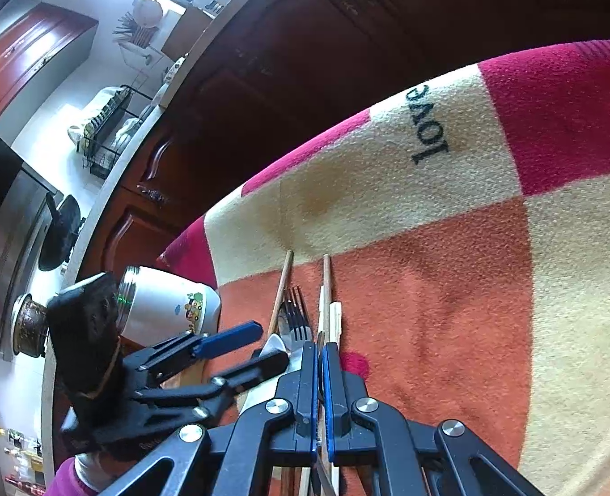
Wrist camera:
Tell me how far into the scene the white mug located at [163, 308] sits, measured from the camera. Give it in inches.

Roughly 11.1 inches from the viewpoint.

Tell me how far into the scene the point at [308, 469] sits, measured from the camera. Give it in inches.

Roughly 5.7 inches from the viewpoint.

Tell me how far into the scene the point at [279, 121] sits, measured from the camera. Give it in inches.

Roughly 38.9 inches from the viewpoint.

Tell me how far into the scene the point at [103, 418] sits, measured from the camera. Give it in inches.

Roughly 4.2 inches from the viewpoint.

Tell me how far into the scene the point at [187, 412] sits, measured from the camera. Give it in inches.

Roughly 4.7 inches from the viewpoint.

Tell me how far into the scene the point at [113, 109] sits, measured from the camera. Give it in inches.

Roughly 42.8 inches from the viewpoint.

